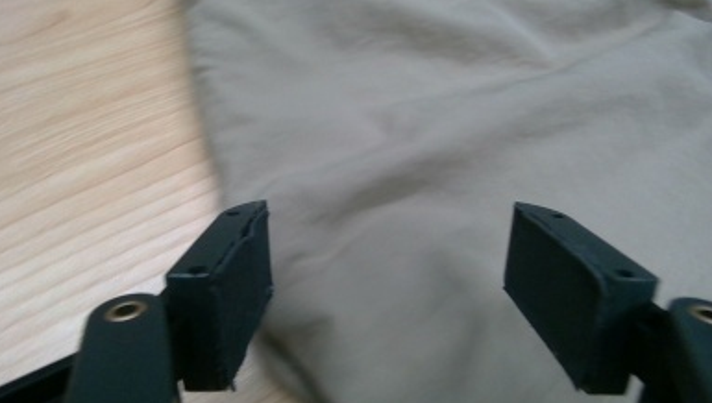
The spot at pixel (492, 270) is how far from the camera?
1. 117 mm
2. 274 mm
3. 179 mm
1
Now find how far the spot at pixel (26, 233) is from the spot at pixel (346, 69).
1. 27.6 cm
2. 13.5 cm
2
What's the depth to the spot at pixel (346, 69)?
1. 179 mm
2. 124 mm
1
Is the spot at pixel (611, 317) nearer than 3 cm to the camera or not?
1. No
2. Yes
1
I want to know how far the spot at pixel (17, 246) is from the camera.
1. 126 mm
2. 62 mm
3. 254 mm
1
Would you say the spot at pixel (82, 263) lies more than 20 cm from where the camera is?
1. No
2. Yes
1
